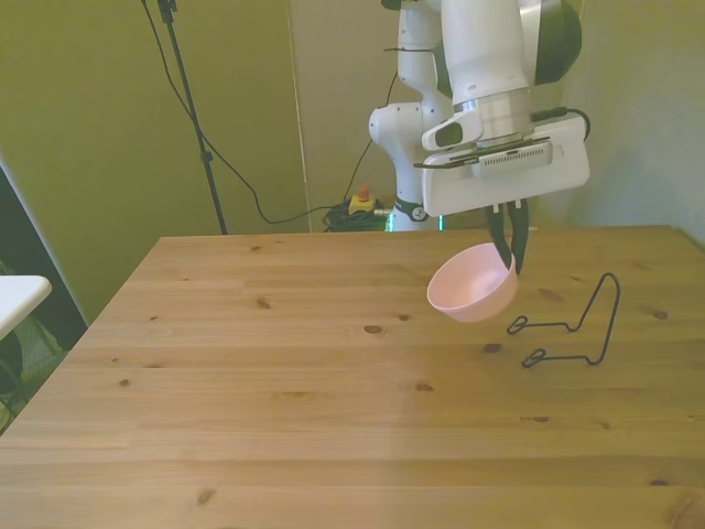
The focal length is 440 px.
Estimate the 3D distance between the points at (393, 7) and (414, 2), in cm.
4.1
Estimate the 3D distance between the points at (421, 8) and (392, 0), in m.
0.063
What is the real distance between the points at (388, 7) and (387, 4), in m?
0.007
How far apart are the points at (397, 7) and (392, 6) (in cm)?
0.9
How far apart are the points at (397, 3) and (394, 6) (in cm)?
0.8
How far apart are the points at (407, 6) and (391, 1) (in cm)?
3.3
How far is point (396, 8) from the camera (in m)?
0.860
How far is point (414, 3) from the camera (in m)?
0.846
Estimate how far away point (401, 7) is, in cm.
85.8
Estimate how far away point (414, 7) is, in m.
0.857
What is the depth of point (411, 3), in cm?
84.7
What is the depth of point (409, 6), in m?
0.854
